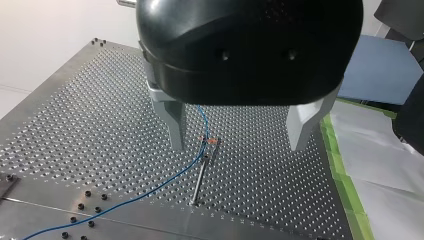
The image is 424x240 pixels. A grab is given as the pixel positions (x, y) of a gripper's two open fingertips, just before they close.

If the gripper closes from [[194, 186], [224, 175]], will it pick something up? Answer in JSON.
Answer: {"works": false, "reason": "misses"}

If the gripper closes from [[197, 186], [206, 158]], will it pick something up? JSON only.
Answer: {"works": true}

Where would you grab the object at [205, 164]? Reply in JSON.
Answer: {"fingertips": [[194, 169], [211, 173]]}

